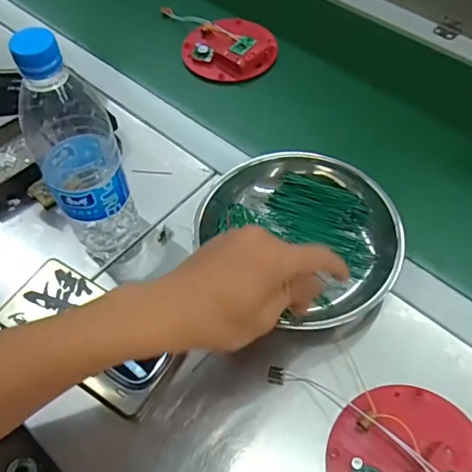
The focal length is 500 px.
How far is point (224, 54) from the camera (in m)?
0.647
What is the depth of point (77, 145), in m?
0.385
